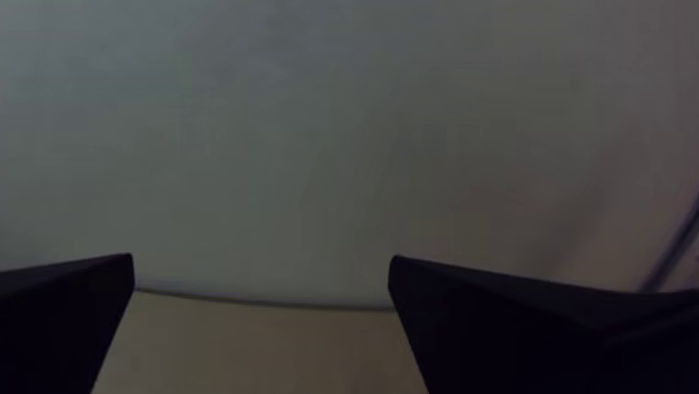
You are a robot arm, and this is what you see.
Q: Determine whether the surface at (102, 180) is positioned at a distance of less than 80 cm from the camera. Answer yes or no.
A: Yes.
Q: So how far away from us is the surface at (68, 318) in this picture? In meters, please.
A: About 0.065 m.
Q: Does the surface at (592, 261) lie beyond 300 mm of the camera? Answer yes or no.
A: Yes.
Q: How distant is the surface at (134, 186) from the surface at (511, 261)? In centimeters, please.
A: Around 59.5 cm, point to point.
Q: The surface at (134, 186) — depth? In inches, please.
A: The camera is 18.4 in from the surface at (134, 186).
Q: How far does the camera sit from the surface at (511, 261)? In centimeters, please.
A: 70.5 cm, roughly.
